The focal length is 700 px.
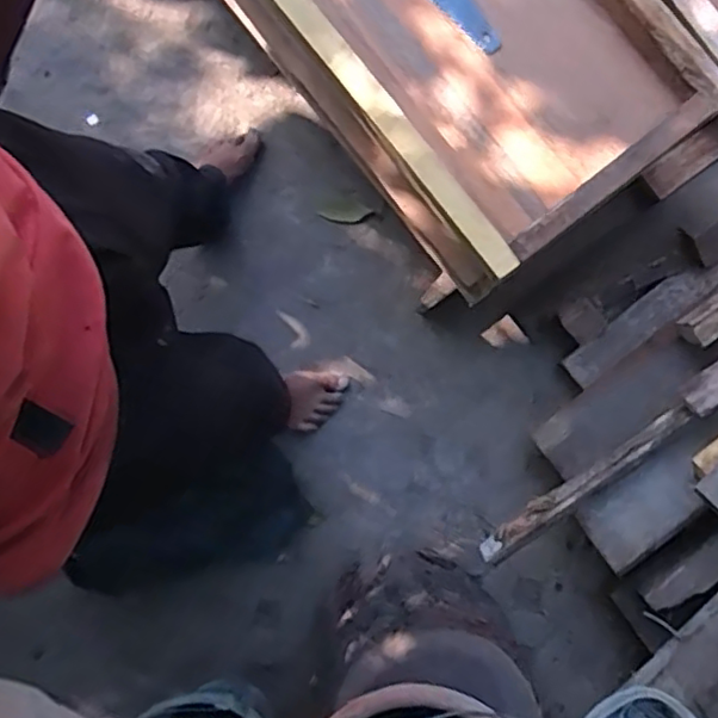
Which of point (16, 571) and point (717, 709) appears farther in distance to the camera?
point (717, 709)

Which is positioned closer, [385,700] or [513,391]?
[385,700]

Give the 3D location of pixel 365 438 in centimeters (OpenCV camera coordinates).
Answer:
(1.9, 13.4, 126.5)

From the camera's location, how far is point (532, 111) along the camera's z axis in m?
0.942

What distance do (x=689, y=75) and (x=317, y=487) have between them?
0.893 m

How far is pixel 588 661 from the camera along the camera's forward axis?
117.8 cm

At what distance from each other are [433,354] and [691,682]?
0.631m

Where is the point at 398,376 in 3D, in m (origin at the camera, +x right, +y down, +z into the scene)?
(0.078, 0.026, 1.269)

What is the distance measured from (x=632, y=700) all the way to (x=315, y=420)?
651 millimetres

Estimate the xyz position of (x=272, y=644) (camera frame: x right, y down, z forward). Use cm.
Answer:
(-14.5, 51.0, 135.8)

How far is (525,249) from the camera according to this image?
885 millimetres

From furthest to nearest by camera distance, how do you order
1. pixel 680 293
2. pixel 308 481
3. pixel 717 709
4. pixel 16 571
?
1. pixel 308 481
2. pixel 680 293
3. pixel 717 709
4. pixel 16 571

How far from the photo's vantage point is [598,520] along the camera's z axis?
1058 mm

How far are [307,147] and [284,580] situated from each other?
30.36 inches

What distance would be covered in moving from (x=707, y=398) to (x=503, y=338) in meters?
0.371

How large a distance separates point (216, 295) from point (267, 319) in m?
0.101

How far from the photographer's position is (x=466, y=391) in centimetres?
123.0

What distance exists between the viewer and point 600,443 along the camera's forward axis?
1.063 meters

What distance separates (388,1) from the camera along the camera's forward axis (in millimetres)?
982

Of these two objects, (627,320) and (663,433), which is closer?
(663,433)

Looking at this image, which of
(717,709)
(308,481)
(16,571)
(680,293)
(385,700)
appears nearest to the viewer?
(16,571)

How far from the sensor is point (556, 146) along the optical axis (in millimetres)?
935

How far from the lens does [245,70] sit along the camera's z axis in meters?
1.316
